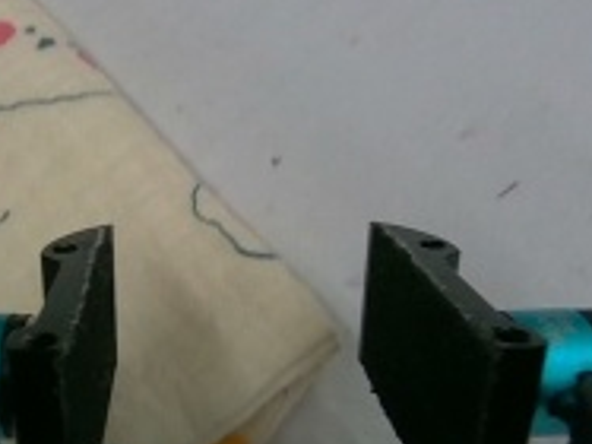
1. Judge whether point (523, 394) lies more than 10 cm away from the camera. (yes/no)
no
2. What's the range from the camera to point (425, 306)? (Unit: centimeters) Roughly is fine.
8 cm
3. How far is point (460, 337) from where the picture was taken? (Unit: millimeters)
75 mm
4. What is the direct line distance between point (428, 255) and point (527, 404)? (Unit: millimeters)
23 mm
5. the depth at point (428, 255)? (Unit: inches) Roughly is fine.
3 in
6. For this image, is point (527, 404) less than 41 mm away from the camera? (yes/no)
no
